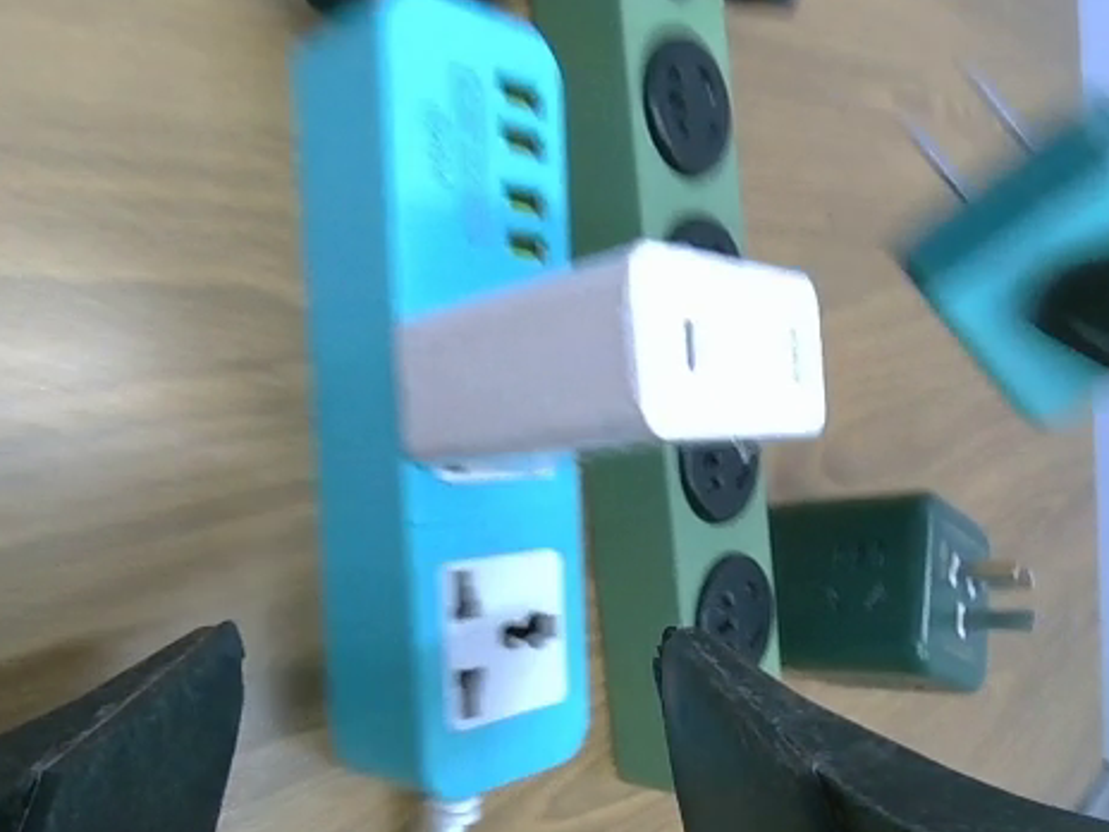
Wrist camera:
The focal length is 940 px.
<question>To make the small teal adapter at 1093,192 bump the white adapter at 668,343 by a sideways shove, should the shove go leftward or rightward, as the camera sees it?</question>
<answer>leftward</answer>
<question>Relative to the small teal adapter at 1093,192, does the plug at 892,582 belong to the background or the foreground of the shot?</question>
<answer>the background</answer>
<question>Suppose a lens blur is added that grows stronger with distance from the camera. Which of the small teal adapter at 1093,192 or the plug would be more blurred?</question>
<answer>the plug</answer>
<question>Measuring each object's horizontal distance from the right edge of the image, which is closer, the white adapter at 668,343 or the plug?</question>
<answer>the plug</answer>
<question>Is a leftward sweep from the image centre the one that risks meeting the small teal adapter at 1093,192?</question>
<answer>no</answer>
